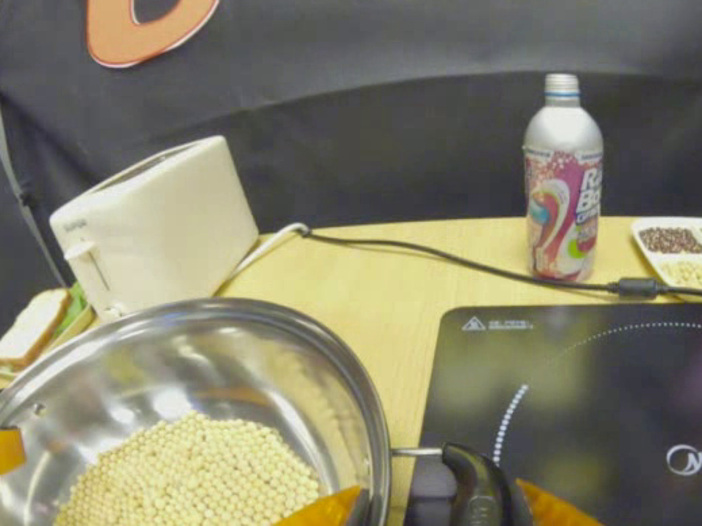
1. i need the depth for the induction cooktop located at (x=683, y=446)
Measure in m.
0.127 m.
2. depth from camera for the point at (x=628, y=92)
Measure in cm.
Around 43.8 cm.
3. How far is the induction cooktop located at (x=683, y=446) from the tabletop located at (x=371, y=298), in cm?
The distance is about 28.2 cm.
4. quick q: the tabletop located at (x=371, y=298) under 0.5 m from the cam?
yes
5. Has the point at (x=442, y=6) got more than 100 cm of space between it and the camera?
no
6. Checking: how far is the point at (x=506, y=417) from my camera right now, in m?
Estimated at 0.176 m.
